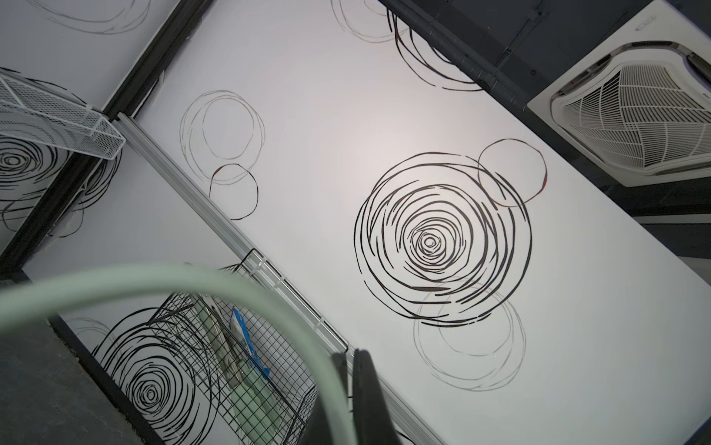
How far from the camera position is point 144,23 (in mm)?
498

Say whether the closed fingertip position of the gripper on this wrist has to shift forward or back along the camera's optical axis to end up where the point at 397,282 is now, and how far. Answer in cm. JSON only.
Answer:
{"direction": "forward", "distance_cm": 39.6}

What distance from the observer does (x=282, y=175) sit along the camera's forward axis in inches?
20.79

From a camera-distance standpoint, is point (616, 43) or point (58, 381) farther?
point (616, 43)

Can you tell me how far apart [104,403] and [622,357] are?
98.7cm

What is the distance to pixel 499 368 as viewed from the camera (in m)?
0.46

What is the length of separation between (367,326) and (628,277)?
46.7cm

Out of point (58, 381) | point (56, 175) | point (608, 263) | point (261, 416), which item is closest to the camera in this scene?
point (261, 416)

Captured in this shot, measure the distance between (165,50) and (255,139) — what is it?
0.26 metres

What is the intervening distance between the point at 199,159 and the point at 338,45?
0.38m

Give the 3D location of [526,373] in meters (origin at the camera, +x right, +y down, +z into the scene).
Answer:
(0.329, 0.260, 0.456)

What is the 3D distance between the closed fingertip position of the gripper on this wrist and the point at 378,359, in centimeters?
45.4

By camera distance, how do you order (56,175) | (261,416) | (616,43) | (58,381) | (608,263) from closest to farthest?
(261,416), (608,263), (58,381), (56,175), (616,43)

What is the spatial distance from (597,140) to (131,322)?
8.592 ft

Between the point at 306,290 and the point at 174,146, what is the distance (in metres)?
0.43

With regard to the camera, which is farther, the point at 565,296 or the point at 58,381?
the point at 58,381

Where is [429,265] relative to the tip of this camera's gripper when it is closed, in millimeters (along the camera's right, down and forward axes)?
(160, 28, 387)

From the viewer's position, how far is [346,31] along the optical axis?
1.654 ft

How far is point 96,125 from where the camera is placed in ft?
1.60

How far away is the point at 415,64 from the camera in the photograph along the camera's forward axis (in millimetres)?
484

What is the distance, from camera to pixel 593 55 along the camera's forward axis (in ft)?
4.51

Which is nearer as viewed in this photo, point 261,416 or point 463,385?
point 261,416

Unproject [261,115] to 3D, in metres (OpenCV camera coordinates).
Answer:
(-0.184, -0.215, 0.535)

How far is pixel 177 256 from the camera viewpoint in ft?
1.86

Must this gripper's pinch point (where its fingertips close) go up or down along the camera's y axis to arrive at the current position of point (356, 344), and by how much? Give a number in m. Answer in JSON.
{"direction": "down", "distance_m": 0.181}

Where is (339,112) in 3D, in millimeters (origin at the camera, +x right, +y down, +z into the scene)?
(-17, -209, 508)

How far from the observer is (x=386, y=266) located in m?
0.49
